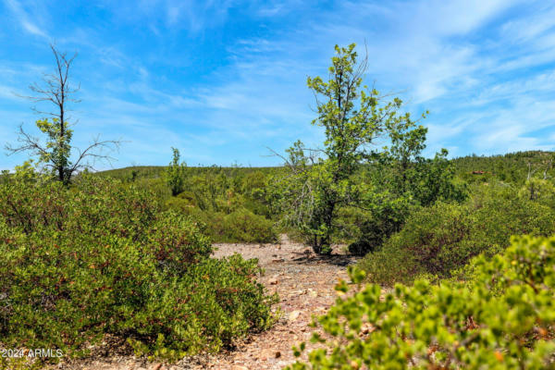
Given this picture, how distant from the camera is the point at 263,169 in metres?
69.2

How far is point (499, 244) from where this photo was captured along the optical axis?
21.3 feet

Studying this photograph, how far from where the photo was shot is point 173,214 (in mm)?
7297

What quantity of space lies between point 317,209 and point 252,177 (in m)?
22.8

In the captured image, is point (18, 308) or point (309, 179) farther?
point (309, 179)

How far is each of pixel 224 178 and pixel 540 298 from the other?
34.9 m

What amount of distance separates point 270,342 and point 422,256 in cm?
396

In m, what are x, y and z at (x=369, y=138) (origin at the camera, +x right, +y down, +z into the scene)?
(2.96, -1.50, 10.29)

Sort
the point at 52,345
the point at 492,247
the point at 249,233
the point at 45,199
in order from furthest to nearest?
the point at 249,233
the point at 45,199
the point at 492,247
the point at 52,345

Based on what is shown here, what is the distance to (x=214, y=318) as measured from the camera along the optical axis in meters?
4.50

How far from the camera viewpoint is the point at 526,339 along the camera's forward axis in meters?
2.95

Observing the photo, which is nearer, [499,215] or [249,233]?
[499,215]

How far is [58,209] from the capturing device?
7.04 m

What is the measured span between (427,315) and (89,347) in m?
4.92

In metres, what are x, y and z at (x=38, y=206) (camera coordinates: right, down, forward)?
(-5.11, 0.46, 6.83)

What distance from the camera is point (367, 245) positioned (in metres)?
11.8

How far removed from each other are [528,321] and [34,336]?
16.7 ft

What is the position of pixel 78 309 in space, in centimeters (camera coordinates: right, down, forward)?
(-263, 164, 422)

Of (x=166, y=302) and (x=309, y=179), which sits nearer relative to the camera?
(x=166, y=302)

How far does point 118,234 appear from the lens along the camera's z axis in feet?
20.3

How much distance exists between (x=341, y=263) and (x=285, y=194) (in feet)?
9.54

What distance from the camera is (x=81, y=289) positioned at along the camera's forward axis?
4250mm

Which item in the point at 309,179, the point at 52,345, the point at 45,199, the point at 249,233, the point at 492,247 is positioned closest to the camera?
the point at 52,345
